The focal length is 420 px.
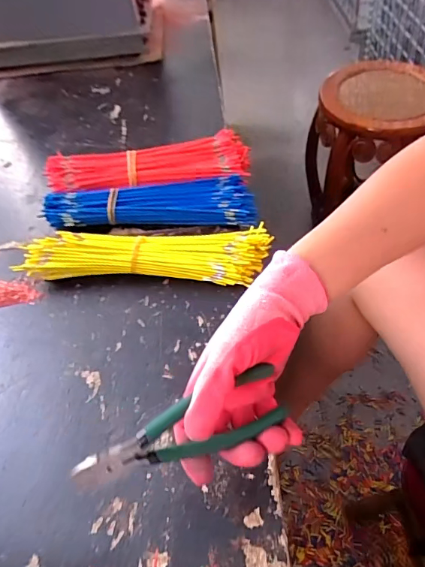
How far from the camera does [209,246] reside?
479mm

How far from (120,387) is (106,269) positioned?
0.14 meters

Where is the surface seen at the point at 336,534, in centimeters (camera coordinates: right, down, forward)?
(24.4, 49.5, 74.2)

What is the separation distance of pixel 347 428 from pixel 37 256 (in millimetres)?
716

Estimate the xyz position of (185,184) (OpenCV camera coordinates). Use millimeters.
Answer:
(-28, -117, 562)

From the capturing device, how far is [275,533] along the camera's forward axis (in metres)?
0.29

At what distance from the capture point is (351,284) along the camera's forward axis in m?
0.33

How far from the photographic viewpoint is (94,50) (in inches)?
32.90

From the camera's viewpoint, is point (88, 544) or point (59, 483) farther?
point (59, 483)

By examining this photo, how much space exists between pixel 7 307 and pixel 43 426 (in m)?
0.16

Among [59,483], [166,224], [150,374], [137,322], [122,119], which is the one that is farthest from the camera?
[122,119]

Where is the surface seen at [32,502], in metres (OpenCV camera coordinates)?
(-0.147, 0.183, 0.350)

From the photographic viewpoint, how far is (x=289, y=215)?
54.51 inches

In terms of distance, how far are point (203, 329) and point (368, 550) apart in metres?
0.62

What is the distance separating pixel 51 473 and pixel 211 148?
0.43 metres

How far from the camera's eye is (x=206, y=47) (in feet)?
2.80

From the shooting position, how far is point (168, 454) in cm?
28.7

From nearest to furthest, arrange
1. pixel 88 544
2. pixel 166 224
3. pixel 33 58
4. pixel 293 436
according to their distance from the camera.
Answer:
pixel 293 436 < pixel 88 544 < pixel 166 224 < pixel 33 58

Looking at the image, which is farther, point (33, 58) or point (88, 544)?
point (33, 58)

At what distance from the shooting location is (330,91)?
106.2 centimetres

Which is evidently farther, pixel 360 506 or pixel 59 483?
pixel 360 506

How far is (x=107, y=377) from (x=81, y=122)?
1.529 ft

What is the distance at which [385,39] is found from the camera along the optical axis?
1.36 meters
